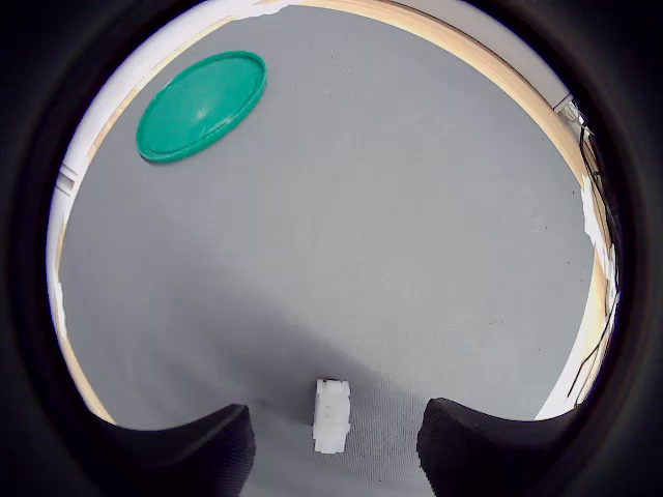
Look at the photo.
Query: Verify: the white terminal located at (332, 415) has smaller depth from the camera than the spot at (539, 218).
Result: Yes.
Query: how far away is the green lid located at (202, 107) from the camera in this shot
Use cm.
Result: I'd say 11.5 centimeters.
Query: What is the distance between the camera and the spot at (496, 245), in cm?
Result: The spot at (496, 245) sits about 11.2 centimeters away.
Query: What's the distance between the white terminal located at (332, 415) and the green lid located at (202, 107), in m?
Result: Best guess: 0.151 meters.
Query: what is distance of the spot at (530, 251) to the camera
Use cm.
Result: Somewhere near 11.3 centimeters.
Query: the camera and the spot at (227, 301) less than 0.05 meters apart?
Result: No.
